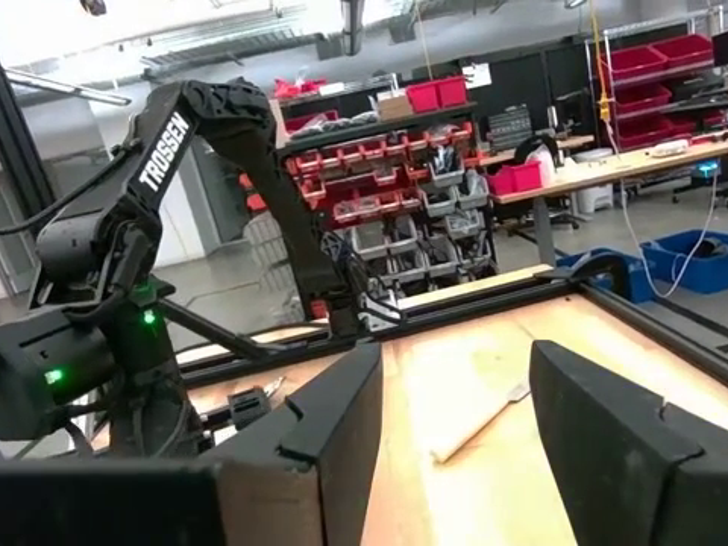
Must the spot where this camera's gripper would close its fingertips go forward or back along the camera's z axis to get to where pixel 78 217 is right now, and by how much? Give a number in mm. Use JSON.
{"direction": "forward", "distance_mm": 295}

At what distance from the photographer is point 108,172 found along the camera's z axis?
438 millimetres

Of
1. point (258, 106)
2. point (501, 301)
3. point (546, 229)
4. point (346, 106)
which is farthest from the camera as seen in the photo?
point (346, 106)

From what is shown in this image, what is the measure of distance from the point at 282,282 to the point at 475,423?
256.9cm

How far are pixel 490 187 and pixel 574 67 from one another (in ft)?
9.707

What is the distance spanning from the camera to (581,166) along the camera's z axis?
2529 millimetres

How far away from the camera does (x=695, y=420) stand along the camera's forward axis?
0.064 metres

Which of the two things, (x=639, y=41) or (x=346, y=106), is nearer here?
(x=346, y=106)

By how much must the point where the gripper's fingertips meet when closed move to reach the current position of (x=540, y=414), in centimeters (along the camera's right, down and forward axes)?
(1.5, 0.9, -1.2)

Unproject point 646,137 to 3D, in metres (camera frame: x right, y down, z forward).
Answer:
(2.543, -1.222, 4.178)

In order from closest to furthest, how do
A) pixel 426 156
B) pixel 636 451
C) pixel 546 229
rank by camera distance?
pixel 636 451 → pixel 426 156 → pixel 546 229

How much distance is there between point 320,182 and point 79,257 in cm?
208.5

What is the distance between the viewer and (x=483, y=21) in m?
4.872

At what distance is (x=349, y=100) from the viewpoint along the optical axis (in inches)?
140.78

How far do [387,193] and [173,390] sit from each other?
2.064 metres

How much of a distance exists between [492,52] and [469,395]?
5.084 m

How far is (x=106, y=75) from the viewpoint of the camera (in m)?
5.118

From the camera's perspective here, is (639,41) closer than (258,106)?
No

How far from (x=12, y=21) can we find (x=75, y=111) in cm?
101.4

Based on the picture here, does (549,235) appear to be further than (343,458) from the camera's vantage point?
Yes

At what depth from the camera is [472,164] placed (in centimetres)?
227.6

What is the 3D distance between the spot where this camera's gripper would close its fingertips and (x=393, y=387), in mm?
514

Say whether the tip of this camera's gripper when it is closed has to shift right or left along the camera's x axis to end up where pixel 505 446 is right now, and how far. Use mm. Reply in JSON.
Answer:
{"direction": "right", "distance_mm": 111}

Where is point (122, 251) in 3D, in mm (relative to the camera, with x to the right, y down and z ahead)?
(-184, -17, 390)

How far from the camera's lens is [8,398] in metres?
0.329

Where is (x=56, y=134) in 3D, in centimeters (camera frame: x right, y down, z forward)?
(-304.2, -138.2, 513.0)

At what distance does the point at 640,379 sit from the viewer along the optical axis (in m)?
0.479
